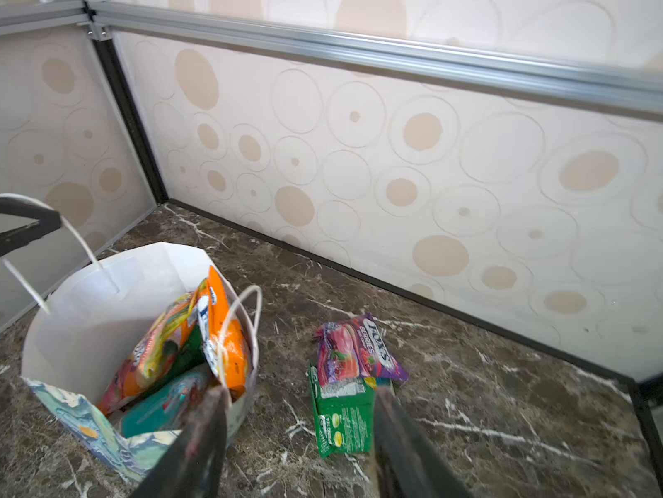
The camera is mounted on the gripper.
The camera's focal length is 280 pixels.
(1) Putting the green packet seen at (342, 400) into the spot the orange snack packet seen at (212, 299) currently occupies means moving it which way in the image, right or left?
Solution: left
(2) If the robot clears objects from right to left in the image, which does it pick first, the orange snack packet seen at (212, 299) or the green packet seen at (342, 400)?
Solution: the green packet
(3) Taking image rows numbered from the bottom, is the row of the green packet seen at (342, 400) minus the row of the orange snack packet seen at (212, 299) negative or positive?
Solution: negative
